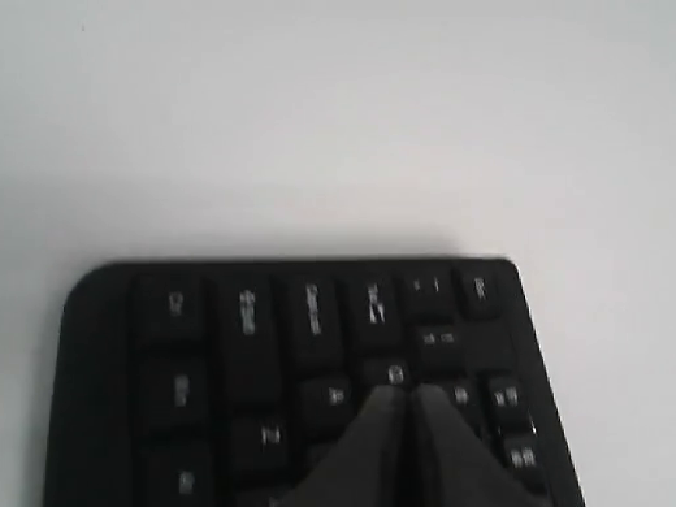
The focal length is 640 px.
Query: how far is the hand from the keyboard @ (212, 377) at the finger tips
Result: 7.0 centimetres from the fingertips.
